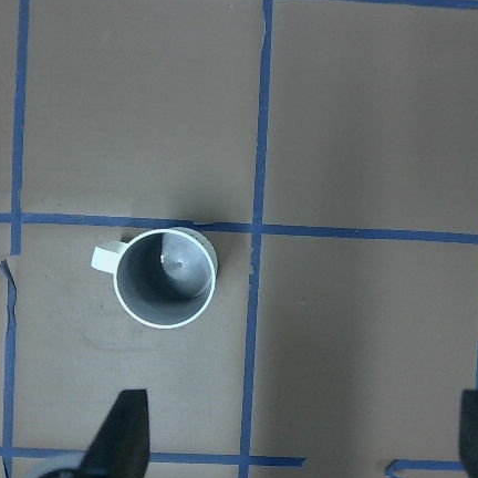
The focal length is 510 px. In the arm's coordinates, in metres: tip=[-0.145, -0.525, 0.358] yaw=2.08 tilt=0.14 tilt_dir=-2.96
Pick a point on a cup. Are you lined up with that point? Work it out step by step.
Cup: at (163, 271)
Going straight down, the gripper lands at: (261, 281)
Offset right in the picture ~ -0.098 m
Offset up in the picture ~ 0.013 m
Picture right, in the arm's axes = (cos(yaw), sin(yaw)) = (cos(2.08), sin(2.08)) = (-0.487, 0.873)
Picture up, in the arm's axes = (-sin(yaw), cos(yaw)) = (-0.873, -0.487)
Move = offset right * picture right + offset up * picture up = -0.098 * (-0.487, 0.873) + 0.013 * (-0.873, -0.487) = (0.036, -0.092) m
New position = tip + move = (-0.145, -0.525) + (0.036, -0.092) = (-0.109, -0.617) m
Length of the move = sqrt(0.036**2 + (-0.092)**2) = 0.099 m
Lined up (within 0.02 m)? 0.099 >= 0.02, so no
